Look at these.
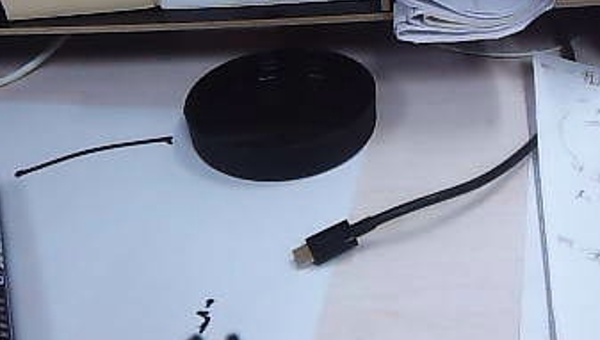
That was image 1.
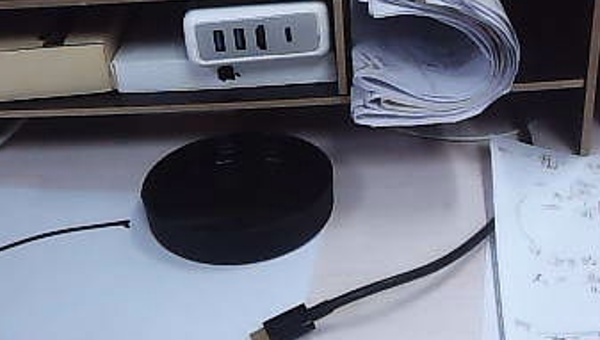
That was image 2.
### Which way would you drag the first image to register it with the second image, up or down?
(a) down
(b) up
a

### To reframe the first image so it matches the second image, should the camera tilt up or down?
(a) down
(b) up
b

